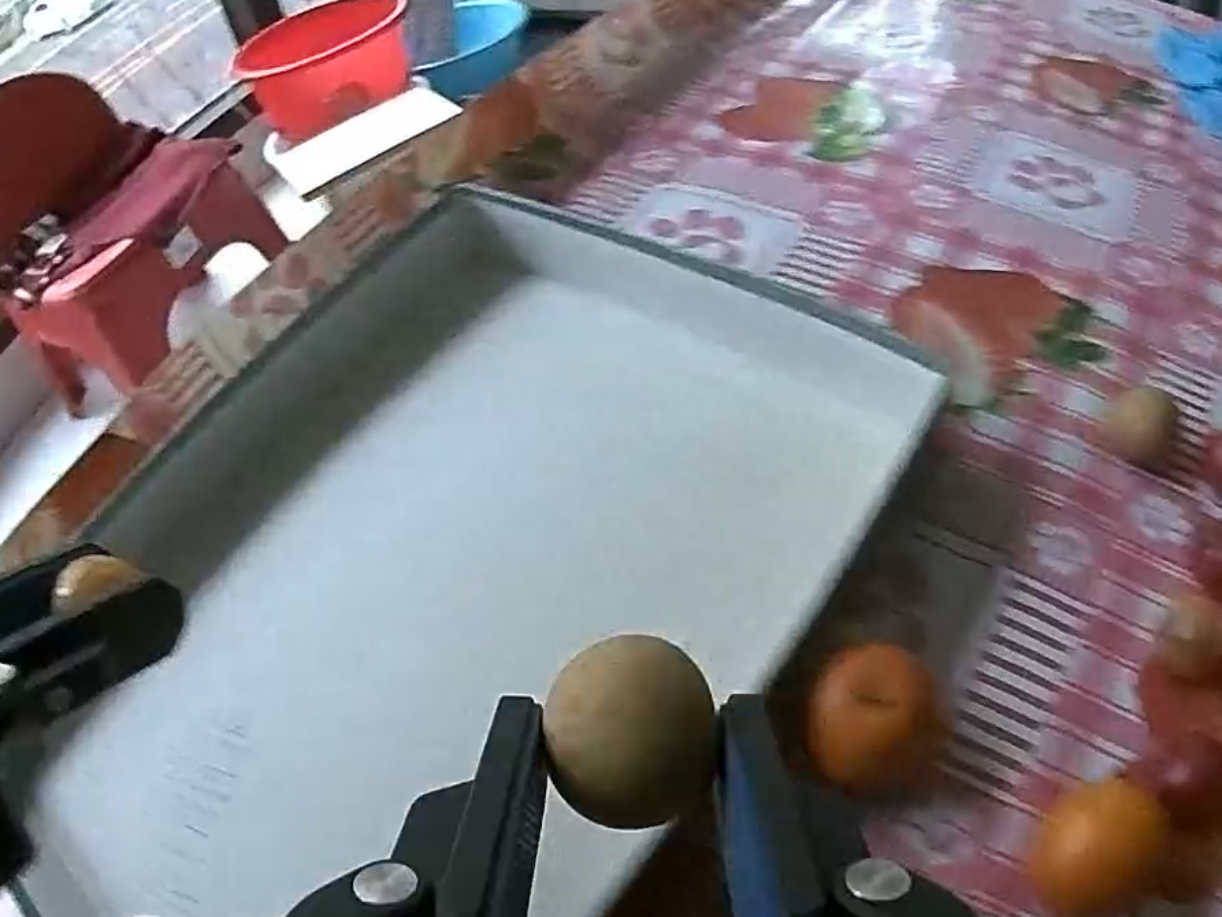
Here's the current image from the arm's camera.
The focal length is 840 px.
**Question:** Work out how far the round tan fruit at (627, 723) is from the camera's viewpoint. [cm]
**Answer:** Maybe 11.0 centimeters.

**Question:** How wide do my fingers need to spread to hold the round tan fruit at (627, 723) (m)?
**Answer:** I'd estimate 0.023 meters.

